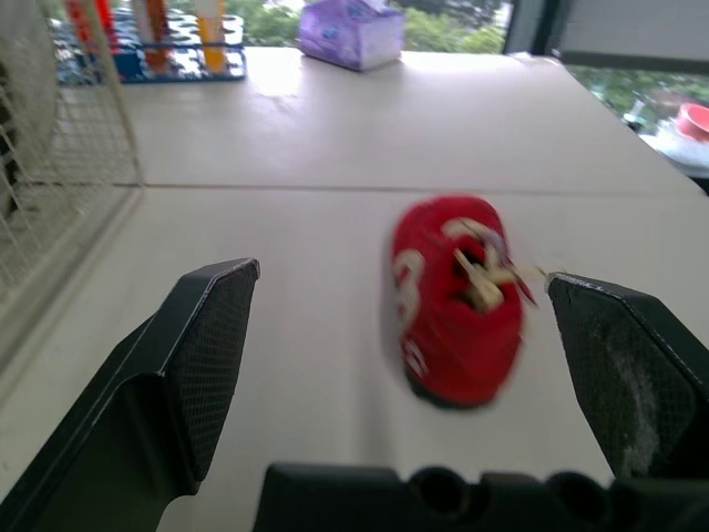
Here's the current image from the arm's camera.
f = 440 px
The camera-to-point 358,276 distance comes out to 25.5 cm.
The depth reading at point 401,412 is 19.4 cm.
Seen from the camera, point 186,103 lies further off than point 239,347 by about 36.7 cm.
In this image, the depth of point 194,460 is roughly 6.7 cm.
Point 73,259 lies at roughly 26.1 cm from the camera.
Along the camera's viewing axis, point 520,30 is 81.5 cm out.
